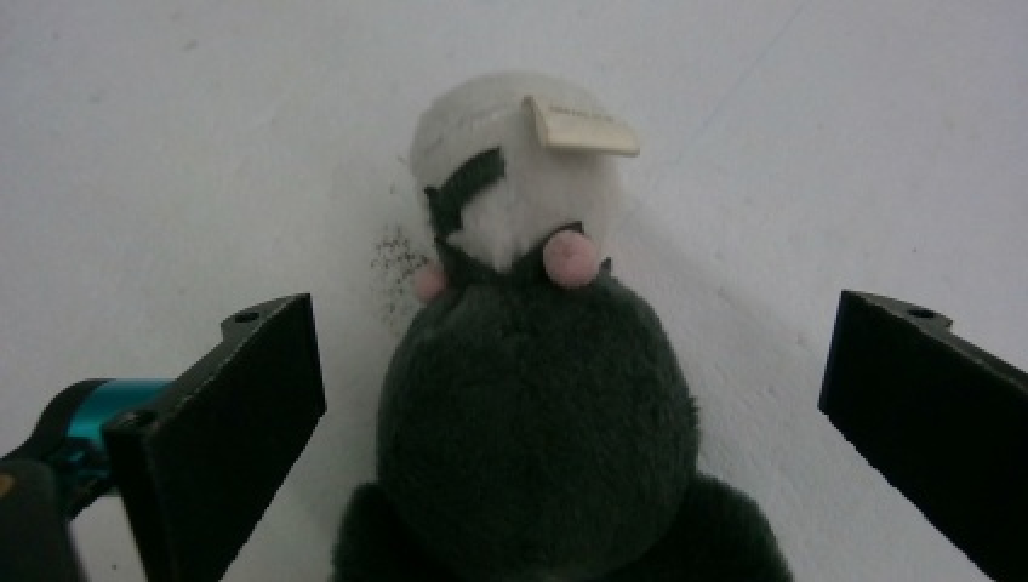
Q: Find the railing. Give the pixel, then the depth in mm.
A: I can't find the railing in this picture.
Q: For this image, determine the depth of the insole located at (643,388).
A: This photo doesn't show any insole.
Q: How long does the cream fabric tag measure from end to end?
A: Roughly 20mm at its longest.
